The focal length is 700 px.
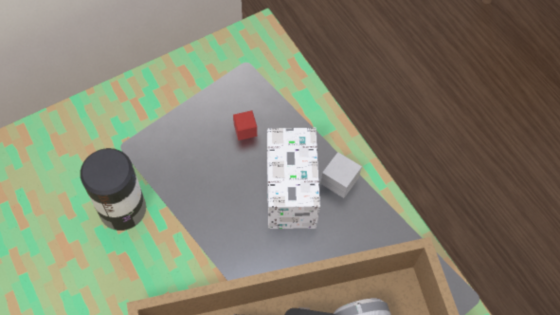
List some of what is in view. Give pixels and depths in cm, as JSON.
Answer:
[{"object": "cube", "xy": [244, 125], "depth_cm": 99.6}, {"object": "block", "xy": [340, 175], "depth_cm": 95.6}, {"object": "box", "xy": [293, 178], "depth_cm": 90.7}]

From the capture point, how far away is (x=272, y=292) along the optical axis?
0.883 metres

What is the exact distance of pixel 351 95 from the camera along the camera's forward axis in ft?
6.821

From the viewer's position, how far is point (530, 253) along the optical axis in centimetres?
185.5

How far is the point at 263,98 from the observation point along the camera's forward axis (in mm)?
1053

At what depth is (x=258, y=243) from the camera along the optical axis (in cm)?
94.2

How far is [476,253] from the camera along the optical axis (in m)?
1.852

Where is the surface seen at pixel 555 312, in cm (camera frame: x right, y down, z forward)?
(68.9, 38.8, 178.2)

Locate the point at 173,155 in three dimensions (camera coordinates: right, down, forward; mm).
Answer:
(-154, -3, 1004)

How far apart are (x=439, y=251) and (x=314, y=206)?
0.189 meters

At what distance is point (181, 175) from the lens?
989mm

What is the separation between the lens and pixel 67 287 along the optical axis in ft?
2.976
